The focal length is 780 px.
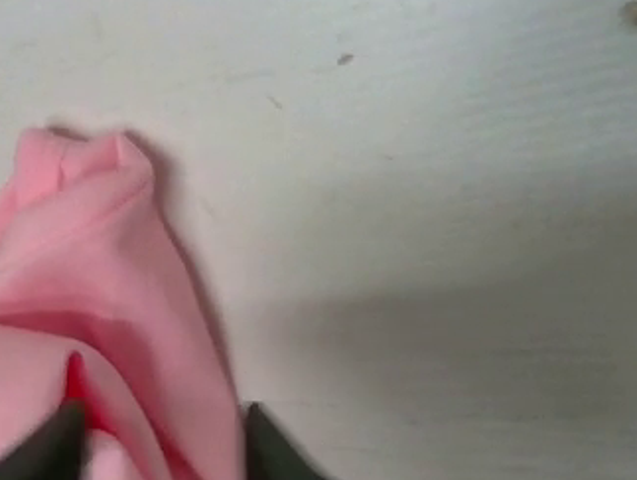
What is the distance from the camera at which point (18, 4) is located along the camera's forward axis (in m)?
0.197

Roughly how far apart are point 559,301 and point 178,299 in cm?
9.2

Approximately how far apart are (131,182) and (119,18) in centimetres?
3.9

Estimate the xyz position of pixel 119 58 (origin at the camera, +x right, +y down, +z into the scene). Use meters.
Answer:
(-0.049, -0.045, 0.192)

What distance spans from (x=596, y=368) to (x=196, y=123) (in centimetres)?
10.7

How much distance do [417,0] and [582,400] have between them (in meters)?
0.093

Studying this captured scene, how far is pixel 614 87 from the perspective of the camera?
0.508 feet

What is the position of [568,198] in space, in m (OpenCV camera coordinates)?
(0.049, -0.008, 0.165)

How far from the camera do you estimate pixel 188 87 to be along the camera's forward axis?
188mm

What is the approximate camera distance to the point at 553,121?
0.161m

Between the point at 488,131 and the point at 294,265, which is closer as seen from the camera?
the point at 488,131

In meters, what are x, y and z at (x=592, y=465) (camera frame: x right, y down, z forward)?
(0.062, 0.052, 0.184)

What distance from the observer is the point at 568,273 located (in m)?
0.170

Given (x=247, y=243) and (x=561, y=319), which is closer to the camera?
(x=561, y=319)

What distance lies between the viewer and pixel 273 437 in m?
0.121

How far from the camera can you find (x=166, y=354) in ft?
0.657

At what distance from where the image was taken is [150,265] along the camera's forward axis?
7.72 inches

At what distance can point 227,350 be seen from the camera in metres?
0.213

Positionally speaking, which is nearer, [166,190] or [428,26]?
[428,26]

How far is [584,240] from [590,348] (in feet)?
0.081

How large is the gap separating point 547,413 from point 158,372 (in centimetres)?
9.6
